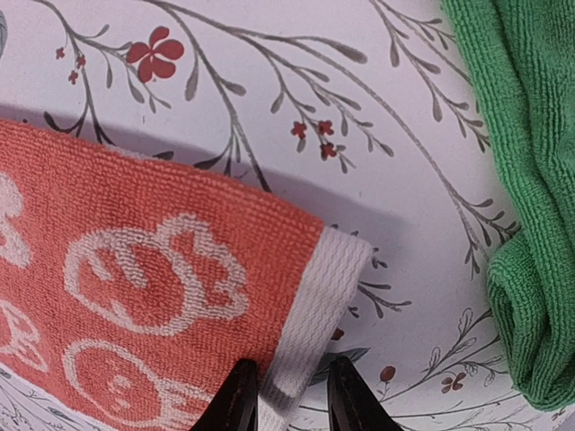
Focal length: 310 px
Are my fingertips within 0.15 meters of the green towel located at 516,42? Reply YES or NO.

YES

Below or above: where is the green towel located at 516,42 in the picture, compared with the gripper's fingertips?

above

